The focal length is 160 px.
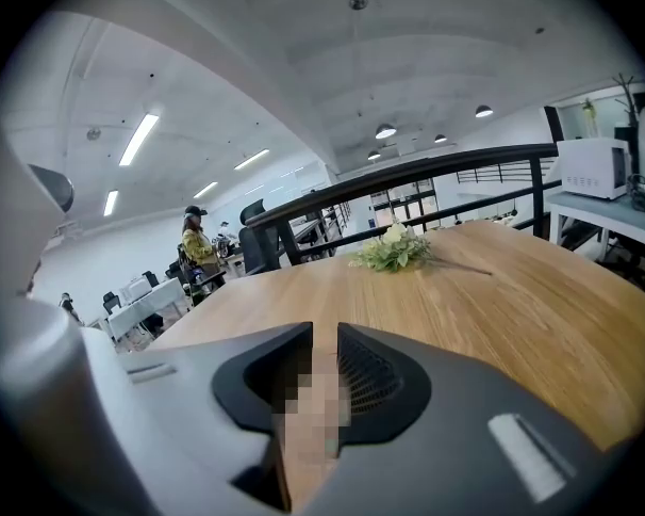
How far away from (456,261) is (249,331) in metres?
0.500

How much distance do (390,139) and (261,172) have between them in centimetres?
486.4

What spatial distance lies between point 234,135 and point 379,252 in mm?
5106

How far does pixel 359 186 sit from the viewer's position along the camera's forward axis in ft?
1.926

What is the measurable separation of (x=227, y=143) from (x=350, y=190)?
5.034m

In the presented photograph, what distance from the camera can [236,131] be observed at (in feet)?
10.619

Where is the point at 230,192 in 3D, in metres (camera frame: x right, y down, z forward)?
(-3.480, -2.414, 5.287)

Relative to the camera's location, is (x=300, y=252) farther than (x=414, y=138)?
No

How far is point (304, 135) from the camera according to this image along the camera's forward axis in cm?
218.3

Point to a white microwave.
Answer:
[592, 168]

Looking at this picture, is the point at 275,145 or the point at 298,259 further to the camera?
the point at 275,145

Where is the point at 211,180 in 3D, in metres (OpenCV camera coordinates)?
(-4.064, -2.735, 4.789)

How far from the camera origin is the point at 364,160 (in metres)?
5.450

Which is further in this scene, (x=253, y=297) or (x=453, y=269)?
(x=253, y=297)

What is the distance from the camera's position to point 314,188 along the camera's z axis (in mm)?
5012

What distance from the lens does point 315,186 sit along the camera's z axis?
4.978m

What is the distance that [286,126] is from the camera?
67.95 inches

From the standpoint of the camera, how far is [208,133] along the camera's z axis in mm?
2763
